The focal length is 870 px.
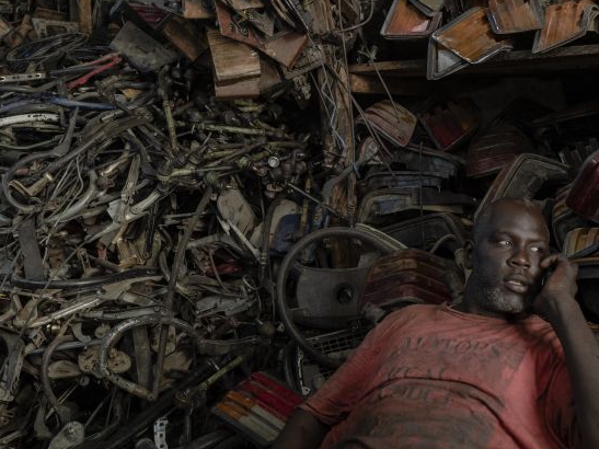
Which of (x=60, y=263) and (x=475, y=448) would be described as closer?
(x=475, y=448)

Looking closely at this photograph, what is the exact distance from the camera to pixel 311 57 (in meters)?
4.30

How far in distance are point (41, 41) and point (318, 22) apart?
2177 mm

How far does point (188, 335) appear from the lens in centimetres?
416

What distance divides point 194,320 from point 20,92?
1.77 m

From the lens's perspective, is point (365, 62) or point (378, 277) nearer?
point (378, 277)

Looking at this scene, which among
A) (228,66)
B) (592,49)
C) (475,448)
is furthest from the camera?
(228,66)

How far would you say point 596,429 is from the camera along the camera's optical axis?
7.28 ft

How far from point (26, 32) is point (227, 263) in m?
2.49

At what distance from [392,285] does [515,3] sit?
1.42 meters

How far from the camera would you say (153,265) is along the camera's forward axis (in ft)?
14.7

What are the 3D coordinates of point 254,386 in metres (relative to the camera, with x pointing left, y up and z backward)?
(0.18, -0.66, -3.67)

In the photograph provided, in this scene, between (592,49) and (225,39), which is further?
(225,39)

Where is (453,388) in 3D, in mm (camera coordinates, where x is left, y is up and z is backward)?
(-449, -475, -2534)

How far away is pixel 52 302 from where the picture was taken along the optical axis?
13.7 feet

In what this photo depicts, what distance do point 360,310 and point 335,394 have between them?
97 cm

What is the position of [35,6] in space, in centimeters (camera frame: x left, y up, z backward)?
(190, 158, -638)

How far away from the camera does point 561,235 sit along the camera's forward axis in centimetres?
378

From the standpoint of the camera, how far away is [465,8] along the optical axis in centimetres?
427

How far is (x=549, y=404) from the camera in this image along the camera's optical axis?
2.48 metres

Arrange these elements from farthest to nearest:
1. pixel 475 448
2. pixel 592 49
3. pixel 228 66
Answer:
pixel 228 66 > pixel 592 49 > pixel 475 448

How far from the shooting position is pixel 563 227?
3.77 m

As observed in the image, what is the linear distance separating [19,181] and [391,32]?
6.56 feet
